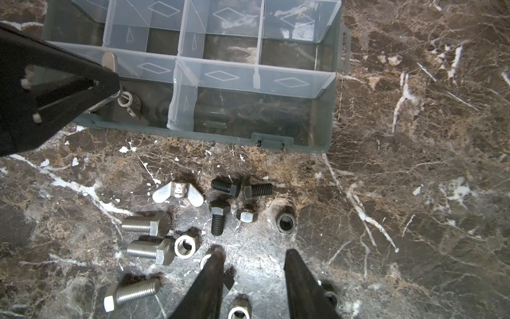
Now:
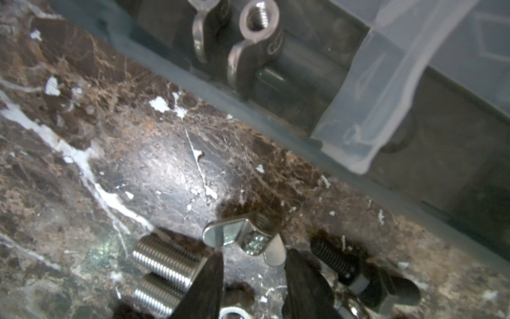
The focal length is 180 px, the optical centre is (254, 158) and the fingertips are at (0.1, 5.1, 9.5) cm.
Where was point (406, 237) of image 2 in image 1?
[259, 163]
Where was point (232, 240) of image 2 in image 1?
[167, 195]
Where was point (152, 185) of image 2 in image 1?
[128, 189]
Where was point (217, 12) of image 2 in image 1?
[134, 102]
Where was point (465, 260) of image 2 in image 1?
[294, 161]
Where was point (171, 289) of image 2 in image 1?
[146, 241]
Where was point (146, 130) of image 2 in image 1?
[120, 163]
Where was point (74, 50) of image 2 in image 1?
[83, 142]
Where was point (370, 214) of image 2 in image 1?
[236, 159]
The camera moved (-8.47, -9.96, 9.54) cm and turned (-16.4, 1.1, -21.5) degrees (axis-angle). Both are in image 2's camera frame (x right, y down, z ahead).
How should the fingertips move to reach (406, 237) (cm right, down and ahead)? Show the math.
Same point in image 1: (259, 163)
Lens distortion: small
With the camera's turn undone = (259, 163) rotated by (16.4, -1.1, 21.5) degrees = (263, 113)
Parallax in x = 263 - 406 = -143 px
Pixels from centre = 263 - 254 = 9 px
Depth = (focal length · move right - pixels from centre · move ahead) / parallax = (180 · (-8.47) - 9 · 9.54) / (-143) = (-1524.6 - 85.86) / (-143) = -1610.46 / (-143) = 11.3 cm
Right of the camera ≈ 9.6 cm
Down from the camera ≈ 4.7 cm
Offset = (right, down, depth) - fingertips = (9.6, 4.7, 11.3) - (0.1, 5.1, 9.5) = (9.5, -0.4, 1.8) cm
Is that point where the fingertips would close? no
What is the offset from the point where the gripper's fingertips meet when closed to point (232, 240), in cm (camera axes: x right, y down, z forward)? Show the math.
Same point in image 1: (167, 195)
Lens distortion: small
With the camera's turn undone = (167, 195) rotated by (16.4, -1.1, 21.5) degrees = (164, 109)
Parallax in y = 109 - 240 = -131 px
Pixels from centre = 109 - 158 = -49 px
Depth = (focal length · move down - pixels from centre · move ahead) / parallax = (180 · (-9.96) - (-49) · 9.54) / (-131) = (-1792.8 - (-467.46)) / (-131) = -1325.34 / (-131) = 10.1 cm
Right of the camera ≈ -1.2 cm
Down from the camera ≈ 4.3 cm
Offset = (right, down, depth) - fingertips = (-1.2, 4.3, 10.1) - (0.1, 5.1, 9.5) = (-1.3, -0.8, 0.6) cm
Is that point where the fingertips would close? maybe
